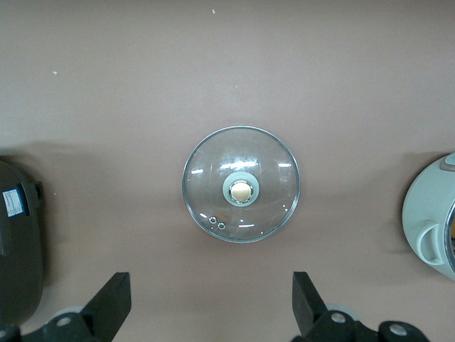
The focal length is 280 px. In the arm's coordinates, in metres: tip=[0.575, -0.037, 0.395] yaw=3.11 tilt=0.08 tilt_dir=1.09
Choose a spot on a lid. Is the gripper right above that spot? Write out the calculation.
Lid: at (240, 184)
Where the gripper would land: (231, 174)
Error right in the picture ≈ 0.018 m
Error up in the picture ≈ -0.019 m
Picture right, in the arm's axes = (cos(yaw), sin(yaw)) = (cos(3.11), sin(3.11)) = (-1.000, 0.032)
Picture up, in the arm's axes = (-sin(yaw), cos(yaw)) = (-0.032, -1.000)
Move = error right × picture right + error up × picture up = 0.018 × (-1.000, 0.032) + (-0.019) × (-0.032, -1.000) = (-0.017, 0.020) m
Goal = tip + move = (0.575, -0.037) + (-0.017, 0.020) = (0.558, -0.017) m
Distance to move = √((-0.017)² + 0.020²) = 0.026 m
Lined up (within 0.02 m)? 0.026 ≥ 0.02, so no
